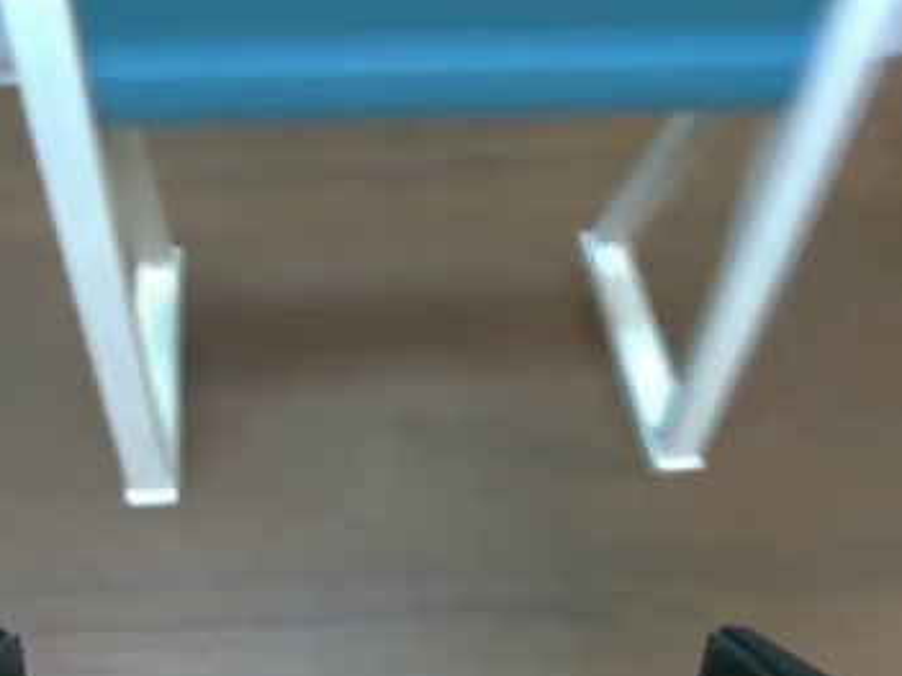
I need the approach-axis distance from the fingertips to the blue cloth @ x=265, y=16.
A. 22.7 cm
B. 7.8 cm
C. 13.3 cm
A
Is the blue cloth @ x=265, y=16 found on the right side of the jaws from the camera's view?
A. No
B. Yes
A
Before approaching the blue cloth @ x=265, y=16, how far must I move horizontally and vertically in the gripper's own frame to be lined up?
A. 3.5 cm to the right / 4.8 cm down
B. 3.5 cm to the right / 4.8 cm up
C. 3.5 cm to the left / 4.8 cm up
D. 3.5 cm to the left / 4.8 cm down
C
